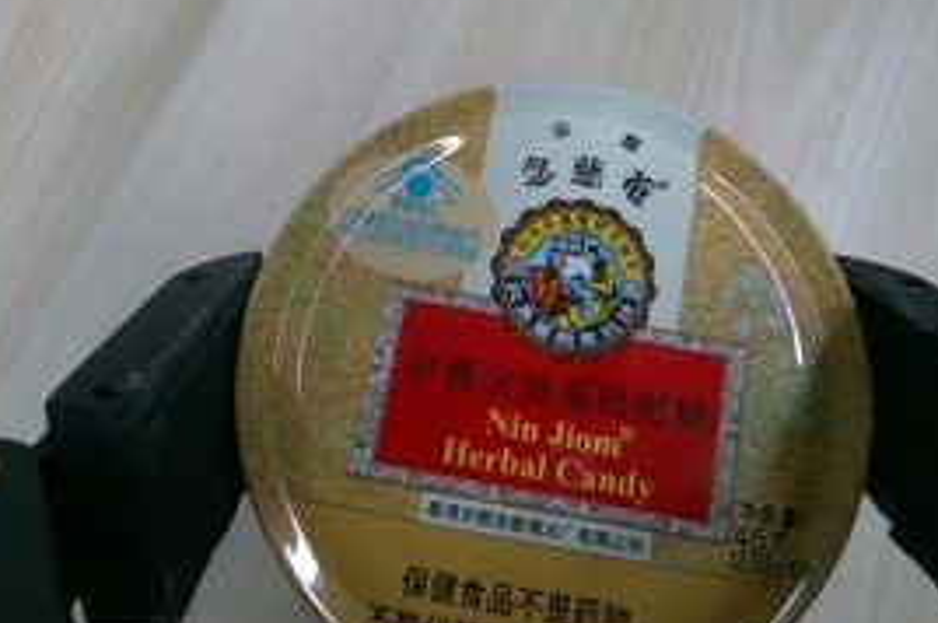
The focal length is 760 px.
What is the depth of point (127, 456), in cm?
6.5
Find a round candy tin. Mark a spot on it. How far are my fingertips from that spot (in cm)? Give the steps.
Where the fingertips would meet: at (537, 303), depth ≈ 11.4 cm
Round candy tin: at (551, 404), depth ≈ 7.9 cm
Forward = object depth − fingertip depth = 7.9 − 11.4 = -3.5 cm
Right of the fingertips ≈ -0.1 cm
Down from the fingertips ≈ 0.8 cm
Straight-line distance = √(forward² + right² + down²) = √((-3.5)² + (-0.1)² + 0.8²) = 3.6 cm
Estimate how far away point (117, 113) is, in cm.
15.3
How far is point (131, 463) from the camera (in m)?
0.065
